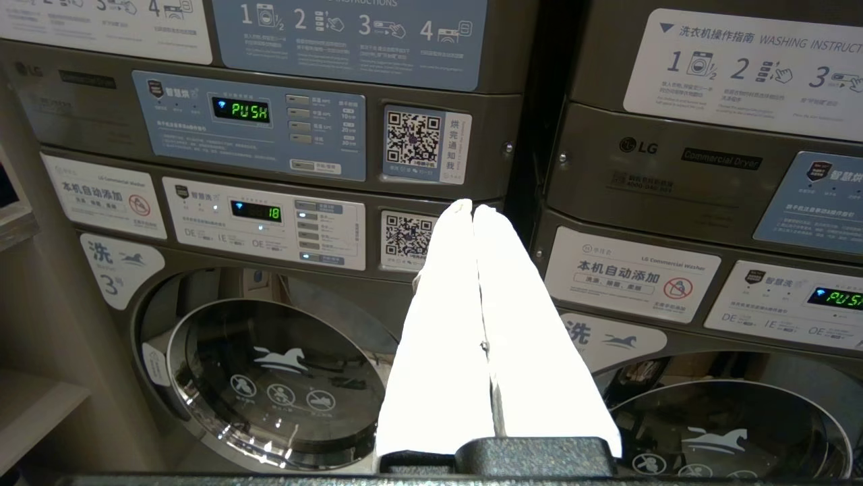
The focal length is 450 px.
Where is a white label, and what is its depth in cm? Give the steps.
Location: (621, 275)
Opposite edges: (549, 261), (705, 291)
Span in pixels = √((705 - 549)² + (291 - 261)²) = 159 px
Physical span ≈ 19.1 cm
Distance from the camera = focal length × physical span / span in pixels = 450 × 19.1 / 159 = 54.1 cm
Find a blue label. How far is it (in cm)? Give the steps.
Location: (406, 42)
Opposite edges: (220, 45), (481, 45)
Span in pixels = 481 - 220 = 261 px
Physical span ≈ 28.0 cm
Distance from the camera = focal length × physical span / span in pixels = 450 × 28.0 / 261 = 48.3 cm
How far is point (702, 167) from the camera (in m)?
0.469
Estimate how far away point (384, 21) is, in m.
0.451
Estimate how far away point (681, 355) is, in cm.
61.2
